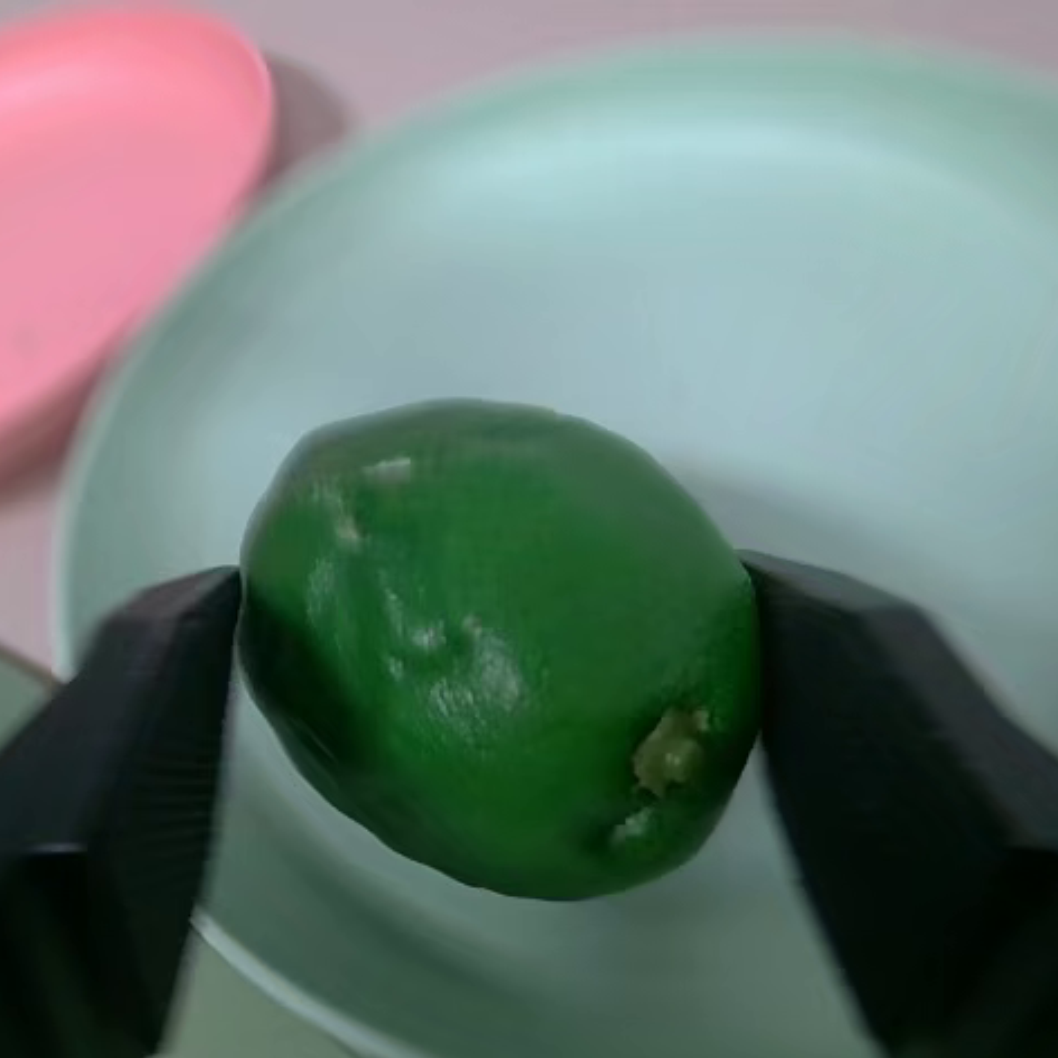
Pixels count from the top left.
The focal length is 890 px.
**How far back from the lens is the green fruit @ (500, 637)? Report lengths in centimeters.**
8.1 cm

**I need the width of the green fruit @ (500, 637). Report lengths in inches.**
2.3 in

